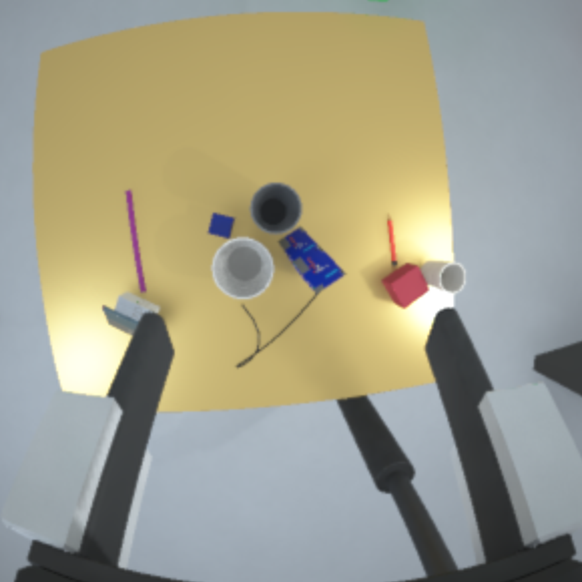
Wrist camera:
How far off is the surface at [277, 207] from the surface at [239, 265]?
113 mm

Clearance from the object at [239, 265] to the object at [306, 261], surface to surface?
28 mm

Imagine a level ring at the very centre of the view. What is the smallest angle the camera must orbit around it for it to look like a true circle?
11°

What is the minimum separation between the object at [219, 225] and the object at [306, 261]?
76 mm

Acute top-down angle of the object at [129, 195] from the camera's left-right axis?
82°

